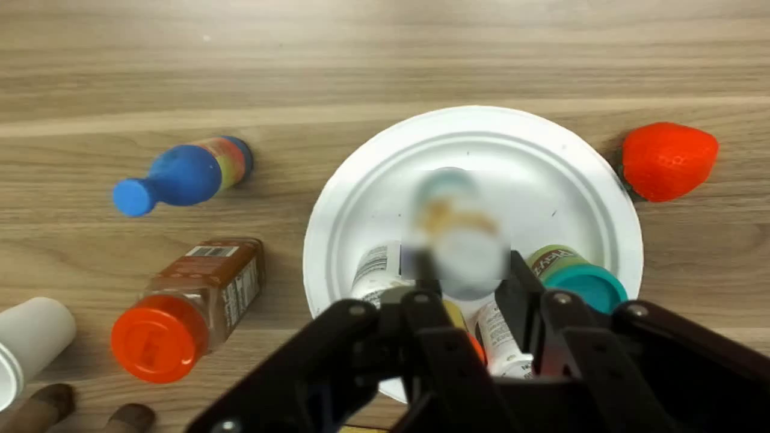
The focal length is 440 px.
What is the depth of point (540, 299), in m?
0.129
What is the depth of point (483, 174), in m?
0.287
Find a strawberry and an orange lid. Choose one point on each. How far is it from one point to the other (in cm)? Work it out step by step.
Strawberry: pixel (669, 149), depth ≈ 23.7 cm
Orange lid: pixel (159, 329), depth ≈ 21.5 cm
Difference in the image plane ≈ 27.8 cm
Depth difference = 23.7 - 21.5 = 2.2 cm
Total distance = √(difference in the image plane² + depth difference²) = √(27.8² + 2.2²) = 27.9 cm
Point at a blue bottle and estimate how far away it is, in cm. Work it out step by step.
Position in the image: (207, 164)
Edges: (175, 147), (189, 205)
Span in pixels = √((189 - 175)² + (205 - 147)²) = 60 px
Physical span ≈ 3.3 cm
Distance from the camera = focal length × physical span / span in pixels = 440 × 3.3 / 60 = 24.2 cm
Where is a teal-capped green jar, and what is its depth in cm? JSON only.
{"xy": [565, 272], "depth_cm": 24.8}
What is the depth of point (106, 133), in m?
0.298
